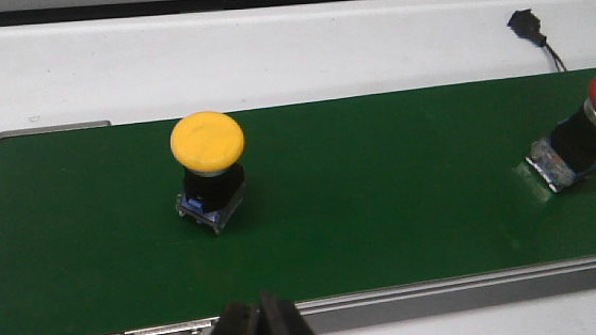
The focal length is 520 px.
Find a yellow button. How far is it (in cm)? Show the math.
Position in the image: (206, 141)
Edges: (171, 141), (244, 141)
Size in pixels = 244 − 171 = 73 px
Physical size ≈ 3.7 cm
Depth = focal length × physical size ÷ size in pixels = 520 × 3.7 ÷ 73 = 26.4 cm
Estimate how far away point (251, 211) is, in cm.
33.4
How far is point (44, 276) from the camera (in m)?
0.31
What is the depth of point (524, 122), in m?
0.38
